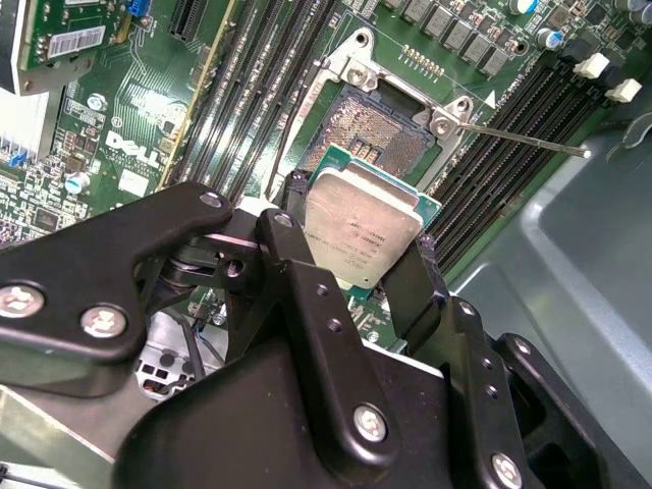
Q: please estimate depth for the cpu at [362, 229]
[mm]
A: The depth is 148 mm.
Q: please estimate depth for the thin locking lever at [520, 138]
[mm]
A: The depth is 149 mm.
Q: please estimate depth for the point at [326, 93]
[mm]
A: The depth is 184 mm.
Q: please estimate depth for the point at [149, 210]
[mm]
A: The depth is 91 mm.
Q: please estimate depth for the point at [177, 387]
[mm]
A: The depth is 280 mm.
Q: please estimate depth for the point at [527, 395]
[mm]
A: The depth is 105 mm.
